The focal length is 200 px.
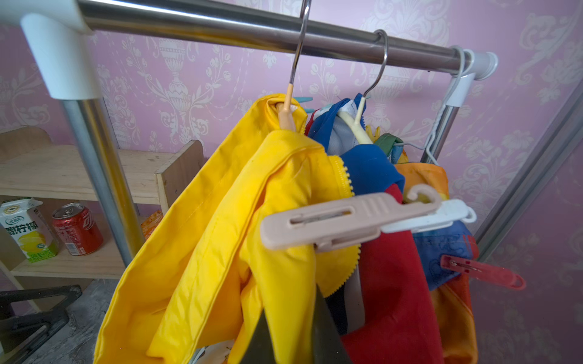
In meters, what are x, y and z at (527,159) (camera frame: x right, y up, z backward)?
(0.498, 0.037, -0.431)

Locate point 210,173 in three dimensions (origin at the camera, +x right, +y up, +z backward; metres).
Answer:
(-0.067, 0.004, -0.170)

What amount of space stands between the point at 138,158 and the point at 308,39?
52.9 cm

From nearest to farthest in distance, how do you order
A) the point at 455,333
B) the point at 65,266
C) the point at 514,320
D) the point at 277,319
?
the point at 277,319 → the point at 455,333 → the point at 514,320 → the point at 65,266

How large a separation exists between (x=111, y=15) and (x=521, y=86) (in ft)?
1.990

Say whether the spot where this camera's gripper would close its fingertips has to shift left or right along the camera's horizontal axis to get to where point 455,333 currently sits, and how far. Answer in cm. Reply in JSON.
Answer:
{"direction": "right", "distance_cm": 13.8}

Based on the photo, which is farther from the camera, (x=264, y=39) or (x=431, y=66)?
(x=431, y=66)

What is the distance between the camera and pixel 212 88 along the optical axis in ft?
1.846

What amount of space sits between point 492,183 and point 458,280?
1.393 ft

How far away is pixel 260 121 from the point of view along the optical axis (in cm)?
18.2

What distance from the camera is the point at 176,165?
0.417m

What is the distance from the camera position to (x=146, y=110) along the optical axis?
65.7 centimetres

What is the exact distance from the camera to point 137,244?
178 mm

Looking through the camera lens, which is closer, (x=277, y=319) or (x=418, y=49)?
(x=277, y=319)

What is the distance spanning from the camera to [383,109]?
0.468 metres

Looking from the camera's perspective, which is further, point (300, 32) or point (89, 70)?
point (300, 32)

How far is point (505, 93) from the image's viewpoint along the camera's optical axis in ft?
1.302

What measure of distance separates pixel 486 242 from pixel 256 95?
673mm

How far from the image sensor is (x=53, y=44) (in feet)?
0.351

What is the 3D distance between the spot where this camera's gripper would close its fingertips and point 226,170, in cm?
11.5

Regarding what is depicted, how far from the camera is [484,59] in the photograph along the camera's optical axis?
23.7 cm

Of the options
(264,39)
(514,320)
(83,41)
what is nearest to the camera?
(83,41)

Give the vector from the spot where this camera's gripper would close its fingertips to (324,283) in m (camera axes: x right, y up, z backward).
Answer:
(0.018, -0.004, -0.018)

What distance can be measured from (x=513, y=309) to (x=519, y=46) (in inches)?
19.14

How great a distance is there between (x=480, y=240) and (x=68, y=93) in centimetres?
74.6

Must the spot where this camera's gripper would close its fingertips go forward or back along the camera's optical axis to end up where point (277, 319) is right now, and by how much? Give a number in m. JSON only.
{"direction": "back", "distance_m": 0.031}

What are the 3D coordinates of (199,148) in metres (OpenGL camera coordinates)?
(-0.239, 0.072, -0.528)
